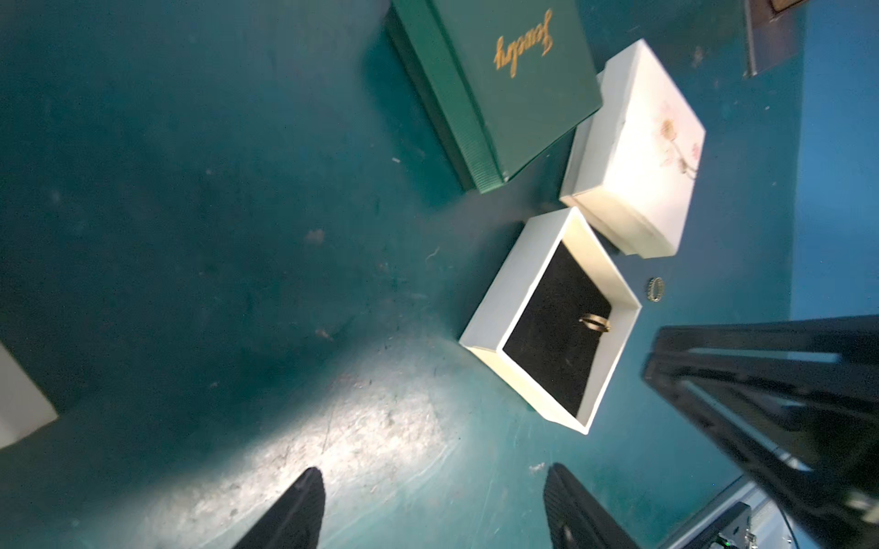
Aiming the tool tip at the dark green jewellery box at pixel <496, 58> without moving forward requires three centimetres to the right and eleven centimetres up.
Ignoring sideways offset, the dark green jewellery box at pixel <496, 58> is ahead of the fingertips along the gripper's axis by nine centimetres.
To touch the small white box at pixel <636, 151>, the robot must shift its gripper twelve centimetres to the right, eight centimetres up and thirteen centimetres forward.
